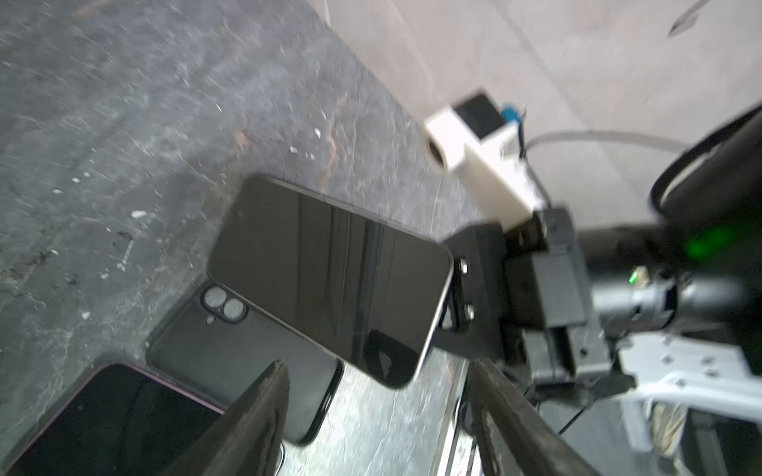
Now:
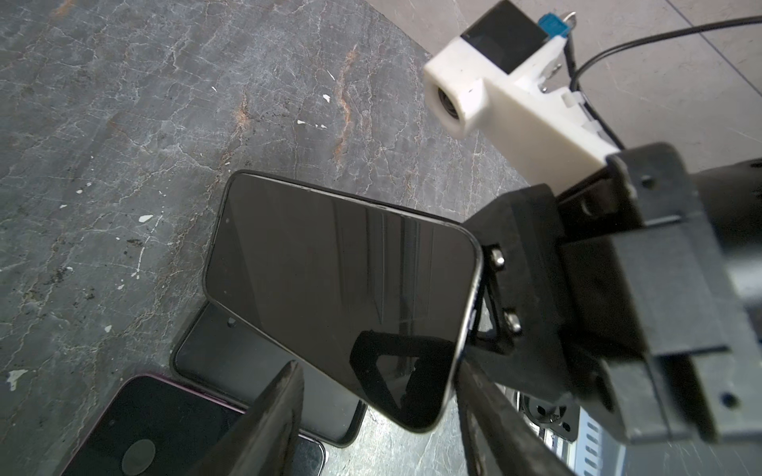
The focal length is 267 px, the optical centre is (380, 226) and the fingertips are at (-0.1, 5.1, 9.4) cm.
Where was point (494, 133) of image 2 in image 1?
[467, 180]
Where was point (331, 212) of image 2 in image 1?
[328, 228]
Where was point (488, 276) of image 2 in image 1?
[455, 281]
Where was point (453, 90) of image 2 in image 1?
[442, 145]
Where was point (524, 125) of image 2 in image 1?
[487, 178]
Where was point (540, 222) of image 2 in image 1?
[493, 245]
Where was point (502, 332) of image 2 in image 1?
[460, 321]
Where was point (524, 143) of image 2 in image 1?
[486, 191]
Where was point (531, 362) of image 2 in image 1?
[479, 340]
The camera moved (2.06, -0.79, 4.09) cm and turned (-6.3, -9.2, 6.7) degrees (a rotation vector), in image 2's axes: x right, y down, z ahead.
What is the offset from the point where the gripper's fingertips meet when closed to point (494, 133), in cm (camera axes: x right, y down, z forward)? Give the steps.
Same point in image 1: (467, 180)
Lens distortion: small, but non-square pixels can throw off triangulation
Estimated depth ≈ 12.9 cm
Right of the camera ≈ 5.5 cm
Down from the camera ≈ -4.2 cm
Offset = (right, down, depth) - fingertips = (5.5, -4.2, 12.9) - (-0.1, 5.1, 9.4) = (5.6, -9.3, 3.5) cm
Between the fingers? no
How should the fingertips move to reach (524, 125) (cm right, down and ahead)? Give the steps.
Same point in image 1: (487, 178)
Lens distortion: small, but non-square pixels can throw off triangulation
Estimated depth ≈ 11.1 cm
Right of the camera ≈ 6.0 cm
Down from the camera ≈ -3.9 cm
Offset = (right, down, depth) - fingertips = (6.0, -3.9, 11.1) - (-0.1, 5.1, 9.4) = (6.1, -9.0, 1.7) cm
Between the fingers? no
